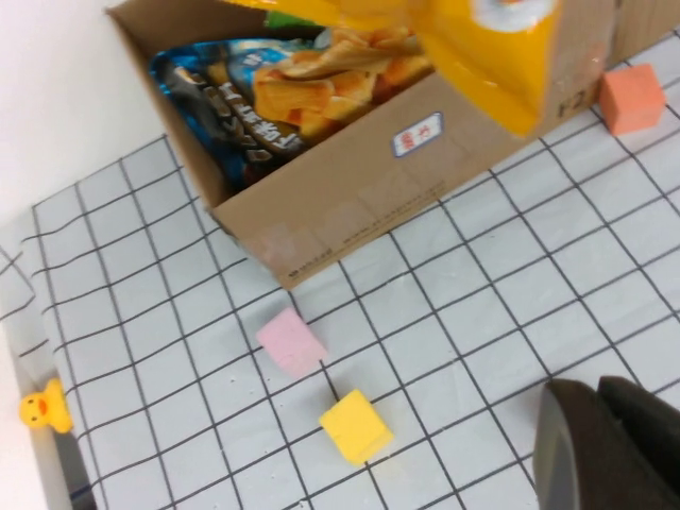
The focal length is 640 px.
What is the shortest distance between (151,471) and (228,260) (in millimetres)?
180

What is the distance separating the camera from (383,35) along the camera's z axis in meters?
0.420

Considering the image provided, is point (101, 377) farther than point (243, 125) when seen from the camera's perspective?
Yes

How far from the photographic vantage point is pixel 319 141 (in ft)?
1.576

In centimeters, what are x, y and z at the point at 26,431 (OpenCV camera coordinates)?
(-26.5, 14.4, 55.4)

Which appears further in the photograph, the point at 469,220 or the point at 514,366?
the point at 469,220

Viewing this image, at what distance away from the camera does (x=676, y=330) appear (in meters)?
0.448

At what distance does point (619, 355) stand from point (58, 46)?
0.479 m

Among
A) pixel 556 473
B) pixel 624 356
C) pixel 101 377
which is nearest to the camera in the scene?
pixel 556 473

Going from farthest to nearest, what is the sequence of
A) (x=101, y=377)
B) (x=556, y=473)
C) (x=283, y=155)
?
(x=101, y=377)
(x=283, y=155)
(x=556, y=473)

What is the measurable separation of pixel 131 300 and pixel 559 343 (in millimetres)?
356

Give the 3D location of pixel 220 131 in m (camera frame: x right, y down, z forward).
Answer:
(-0.091, -0.104, 0.505)

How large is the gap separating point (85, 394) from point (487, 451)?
0.327 meters

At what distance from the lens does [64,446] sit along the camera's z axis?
22.23 inches

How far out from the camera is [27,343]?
0.587 metres

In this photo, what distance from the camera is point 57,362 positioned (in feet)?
1.817

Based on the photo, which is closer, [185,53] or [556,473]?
[556,473]

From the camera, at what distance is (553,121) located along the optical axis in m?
0.516

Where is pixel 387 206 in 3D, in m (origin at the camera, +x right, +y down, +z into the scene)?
(0.039, -0.044, 0.492)

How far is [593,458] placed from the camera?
0.279ft

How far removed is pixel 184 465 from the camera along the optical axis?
49.5 cm

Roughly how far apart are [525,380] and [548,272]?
8.5 centimetres

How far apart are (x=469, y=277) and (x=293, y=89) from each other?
194 millimetres
